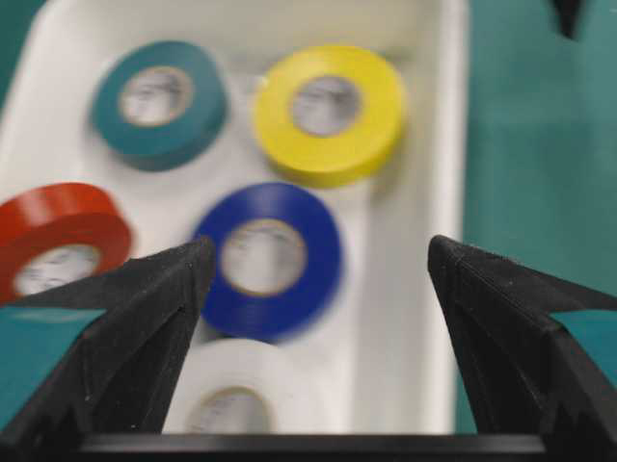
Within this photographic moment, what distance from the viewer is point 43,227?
239 mm

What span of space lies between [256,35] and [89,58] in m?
0.096

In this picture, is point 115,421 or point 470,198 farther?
point 470,198

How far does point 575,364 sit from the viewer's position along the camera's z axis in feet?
0.281

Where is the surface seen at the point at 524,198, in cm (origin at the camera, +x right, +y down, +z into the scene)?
(10.6, -1.3, 28.7)

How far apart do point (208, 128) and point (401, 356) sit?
0.147m

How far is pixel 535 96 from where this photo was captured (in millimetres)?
306

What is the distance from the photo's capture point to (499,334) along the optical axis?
0.351 ft

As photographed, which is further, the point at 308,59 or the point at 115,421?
the point at 308,59

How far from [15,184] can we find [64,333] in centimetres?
23.1

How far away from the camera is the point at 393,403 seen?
10.12 inches

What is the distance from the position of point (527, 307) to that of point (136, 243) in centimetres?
23.8

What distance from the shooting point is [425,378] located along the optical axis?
8.81 inches

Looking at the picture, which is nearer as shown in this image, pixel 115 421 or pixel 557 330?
pixel 557 330

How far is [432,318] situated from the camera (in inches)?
9.07

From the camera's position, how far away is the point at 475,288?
0.120 m

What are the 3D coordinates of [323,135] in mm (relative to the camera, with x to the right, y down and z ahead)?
(12, -44, 292)

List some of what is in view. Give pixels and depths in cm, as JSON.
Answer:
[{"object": "blue roll", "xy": [270, 259], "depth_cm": 29.0}]
